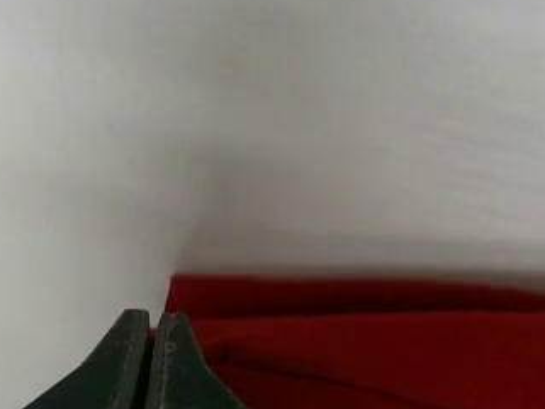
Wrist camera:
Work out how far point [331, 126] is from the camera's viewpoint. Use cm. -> 16.9 cm
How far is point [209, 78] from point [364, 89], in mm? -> 37 mm
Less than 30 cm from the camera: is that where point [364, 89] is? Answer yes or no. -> yes
